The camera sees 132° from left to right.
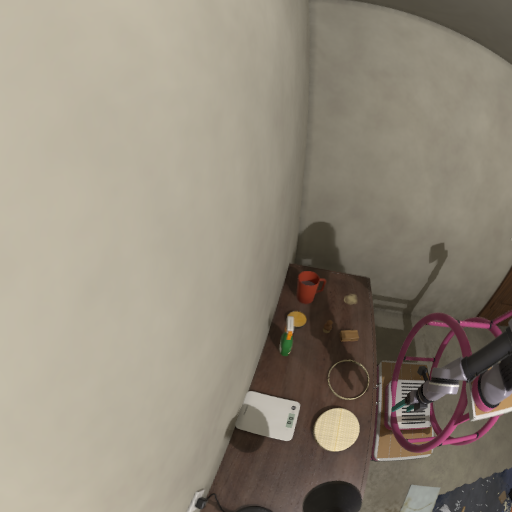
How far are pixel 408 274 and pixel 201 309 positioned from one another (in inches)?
79.92

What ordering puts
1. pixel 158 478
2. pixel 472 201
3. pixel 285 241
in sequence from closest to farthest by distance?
pixel 158 478 < pixel 285 241 < pixel 472 201

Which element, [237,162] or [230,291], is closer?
[237,162]

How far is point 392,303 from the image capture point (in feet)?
6.33

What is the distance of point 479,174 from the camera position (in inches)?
38.28

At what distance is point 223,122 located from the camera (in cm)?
23.6

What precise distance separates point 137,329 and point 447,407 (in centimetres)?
233.5

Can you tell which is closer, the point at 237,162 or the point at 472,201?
the point at 237,162

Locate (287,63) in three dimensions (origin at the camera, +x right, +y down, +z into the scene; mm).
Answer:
(94, -572, 480)

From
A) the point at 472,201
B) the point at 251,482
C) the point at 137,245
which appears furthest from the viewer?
the point at 472,201

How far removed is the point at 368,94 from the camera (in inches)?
40.18

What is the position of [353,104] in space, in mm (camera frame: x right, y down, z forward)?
(626, -973, 1097)

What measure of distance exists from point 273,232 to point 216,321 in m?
0.41

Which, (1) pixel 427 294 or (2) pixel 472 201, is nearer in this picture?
(2) pixel 472 201

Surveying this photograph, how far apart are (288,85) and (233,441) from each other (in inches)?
48.43

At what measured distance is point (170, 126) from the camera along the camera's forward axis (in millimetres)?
152

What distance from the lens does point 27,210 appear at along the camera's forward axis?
6.3cm

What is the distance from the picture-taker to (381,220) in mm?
1507

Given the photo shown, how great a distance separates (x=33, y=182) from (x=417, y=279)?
2297 mm

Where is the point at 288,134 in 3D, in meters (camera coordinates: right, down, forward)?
(0.109, -0.409, 0.665)

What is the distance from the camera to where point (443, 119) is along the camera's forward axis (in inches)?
35.47

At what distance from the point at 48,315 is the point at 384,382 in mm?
1818

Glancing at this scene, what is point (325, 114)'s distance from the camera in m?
1.20
